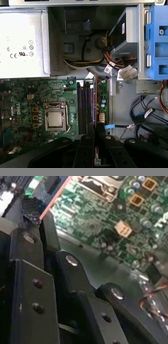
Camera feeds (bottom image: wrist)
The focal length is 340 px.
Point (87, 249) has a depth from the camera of 14 inches.
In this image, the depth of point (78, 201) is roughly 13 inches.
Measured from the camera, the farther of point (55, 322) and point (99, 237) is point (99, 237).
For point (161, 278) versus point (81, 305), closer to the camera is point (81, 305).
